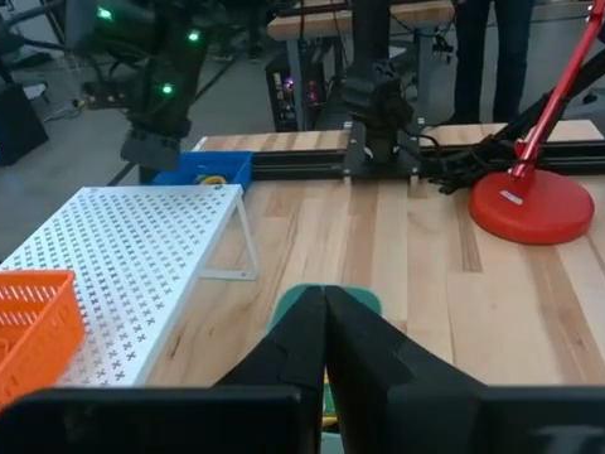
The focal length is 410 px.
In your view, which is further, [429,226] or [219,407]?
[429,226]

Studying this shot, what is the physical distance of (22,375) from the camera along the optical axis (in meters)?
0.247

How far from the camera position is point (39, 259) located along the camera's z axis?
39.8cm

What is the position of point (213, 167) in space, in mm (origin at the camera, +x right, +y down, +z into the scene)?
(-162, -108, 736)

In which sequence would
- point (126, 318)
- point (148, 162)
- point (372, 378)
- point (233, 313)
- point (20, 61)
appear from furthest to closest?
point (20, 61), point (233, 313), point (148, 162), point (126, 318), point (372, 378)

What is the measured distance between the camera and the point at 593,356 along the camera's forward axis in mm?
393

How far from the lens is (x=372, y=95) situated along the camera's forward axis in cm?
58.6

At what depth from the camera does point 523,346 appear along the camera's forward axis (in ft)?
1.351

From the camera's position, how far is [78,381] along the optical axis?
0.910ft

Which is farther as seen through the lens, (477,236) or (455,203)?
(455,203)

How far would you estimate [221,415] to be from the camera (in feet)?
0.114

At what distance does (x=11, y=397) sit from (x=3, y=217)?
2.703m

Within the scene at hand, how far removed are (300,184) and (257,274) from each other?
22.5cm

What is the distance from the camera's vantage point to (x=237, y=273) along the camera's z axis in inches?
21.68

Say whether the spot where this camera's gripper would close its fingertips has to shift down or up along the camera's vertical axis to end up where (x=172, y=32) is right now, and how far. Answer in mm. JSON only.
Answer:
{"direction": "up", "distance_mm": 207}

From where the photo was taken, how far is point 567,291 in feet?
1.503

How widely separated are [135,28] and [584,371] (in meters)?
0.518

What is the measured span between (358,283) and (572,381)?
9.18 inches

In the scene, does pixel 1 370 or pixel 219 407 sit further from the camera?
pixel 1 370

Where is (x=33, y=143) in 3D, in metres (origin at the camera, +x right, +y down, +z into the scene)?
(-2.216, -0.691, 3.265)

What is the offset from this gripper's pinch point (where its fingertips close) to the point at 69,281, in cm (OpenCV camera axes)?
(-17.0, 1.8, 17.0)

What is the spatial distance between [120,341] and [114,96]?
0.807ft

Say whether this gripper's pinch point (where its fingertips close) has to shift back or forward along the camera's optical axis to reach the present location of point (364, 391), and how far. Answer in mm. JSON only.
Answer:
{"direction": "back", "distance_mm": 41}

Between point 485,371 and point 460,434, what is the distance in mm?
407

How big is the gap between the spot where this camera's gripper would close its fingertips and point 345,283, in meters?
0.408

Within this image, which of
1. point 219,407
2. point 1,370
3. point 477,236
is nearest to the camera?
point 219,407

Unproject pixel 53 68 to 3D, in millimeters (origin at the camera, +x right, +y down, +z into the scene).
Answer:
(-2804, -1782, 4478)
